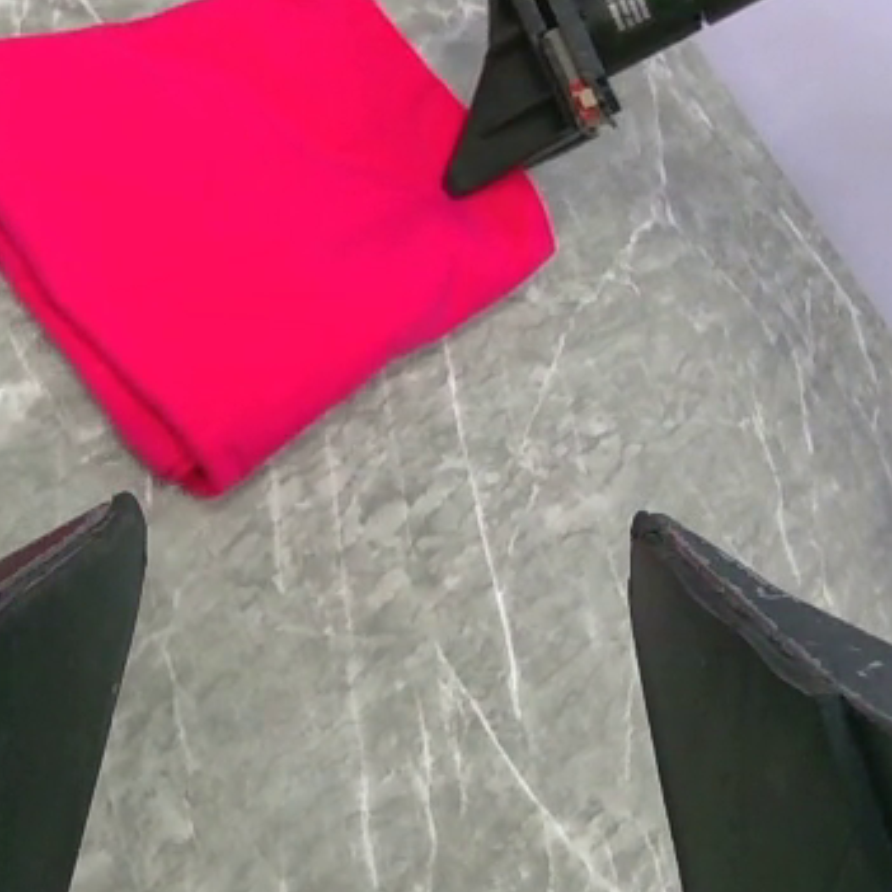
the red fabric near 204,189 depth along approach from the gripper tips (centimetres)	29.1
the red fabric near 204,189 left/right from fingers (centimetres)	left: 10.0
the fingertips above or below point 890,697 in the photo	above
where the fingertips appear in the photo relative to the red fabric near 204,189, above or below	below
